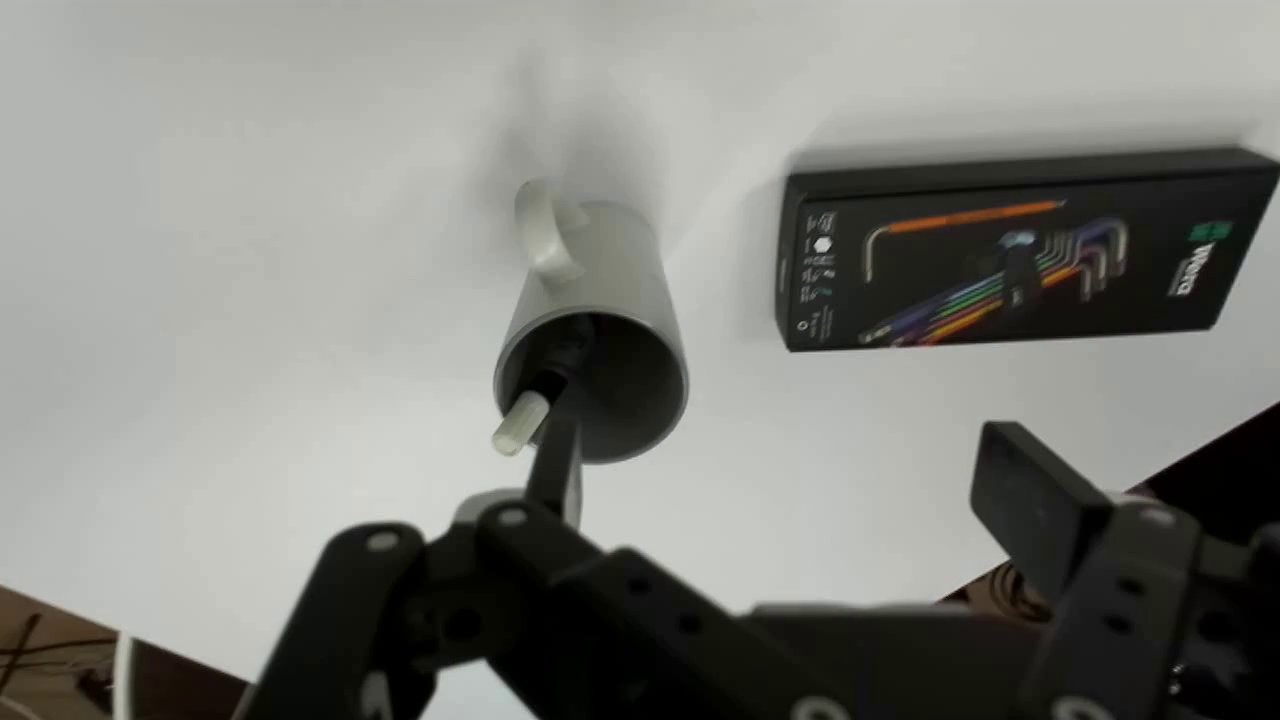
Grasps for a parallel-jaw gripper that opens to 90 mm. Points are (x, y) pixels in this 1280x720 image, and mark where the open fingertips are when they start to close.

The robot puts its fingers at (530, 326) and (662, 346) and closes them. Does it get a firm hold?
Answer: No

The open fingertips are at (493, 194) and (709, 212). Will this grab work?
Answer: No

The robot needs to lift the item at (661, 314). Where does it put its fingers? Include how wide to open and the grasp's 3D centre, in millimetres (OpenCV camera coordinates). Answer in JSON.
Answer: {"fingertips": [[494, 320], [698, 349]], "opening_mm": 90, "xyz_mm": [-20, -12, 321]}

